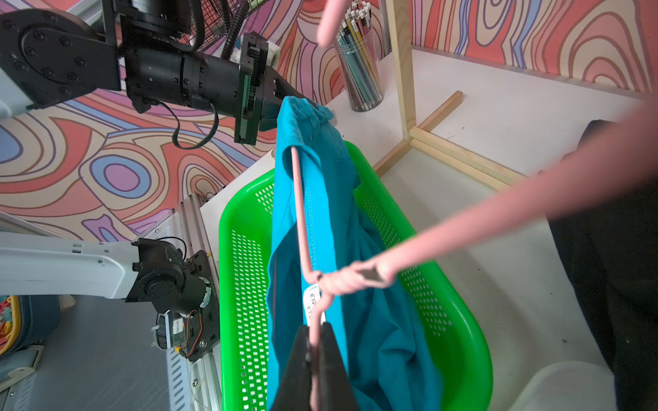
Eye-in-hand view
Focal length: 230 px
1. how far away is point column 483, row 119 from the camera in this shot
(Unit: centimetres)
42.9 centimetres.
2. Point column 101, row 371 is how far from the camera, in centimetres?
44.0 centimetres.
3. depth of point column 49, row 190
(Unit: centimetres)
48.5 centimetres.
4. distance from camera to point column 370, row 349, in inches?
8.6 inches.
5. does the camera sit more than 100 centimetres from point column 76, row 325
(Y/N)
N.
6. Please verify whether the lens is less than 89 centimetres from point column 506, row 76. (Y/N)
Y.
